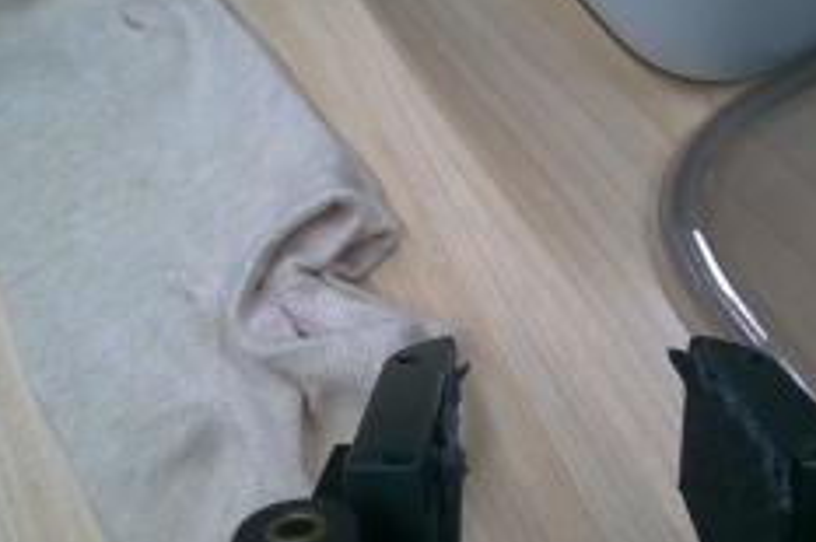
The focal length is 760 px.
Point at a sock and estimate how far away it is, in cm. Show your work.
Position in the image: (131, 222)
Edges: (13, 319), (351, 150)
Apparent size = √((351 − 13)² + (319 − 150)²) = 378 px
Physical size ≈ 8.8 cm
Depth = focal length × physical size ÷ apparent size = 760 × 8.8 ÷ 378 = 17.7 cm
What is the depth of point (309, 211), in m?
0.173
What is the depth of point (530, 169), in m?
0.180
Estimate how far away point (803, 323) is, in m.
0.163
